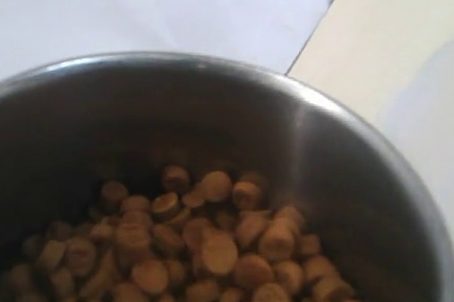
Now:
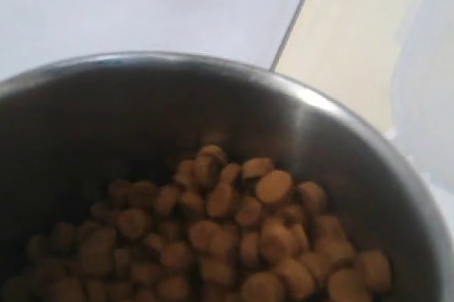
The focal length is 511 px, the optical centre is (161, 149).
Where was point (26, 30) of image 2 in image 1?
[32, 56]
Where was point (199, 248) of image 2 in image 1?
moved
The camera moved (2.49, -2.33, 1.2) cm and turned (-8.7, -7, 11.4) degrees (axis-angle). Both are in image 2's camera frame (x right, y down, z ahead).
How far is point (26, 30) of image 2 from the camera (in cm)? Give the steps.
Match in image 1: (32, 56)
Lens distortion: small
With the camera's turn undone = (32, 56) rotated by (8.7, 7, -11.4) degrees = (69, -1)
Parallax in x = 69 − 26 = 43 px
Pixels from centre = 69 − 161 = -92 px
Depth = (focal length × move right − pixels from centre × move ahead) / parallax = (511 × 2.49 − (-92) × 1.2) / 43 = (1272.39 − (-110.4)) / 43 = 1382.79 / 43 = 32.2 cm
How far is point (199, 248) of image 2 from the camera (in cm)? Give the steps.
Match in image 1: it moved, so can't triangulate
Depth ≈ 9.9 cm
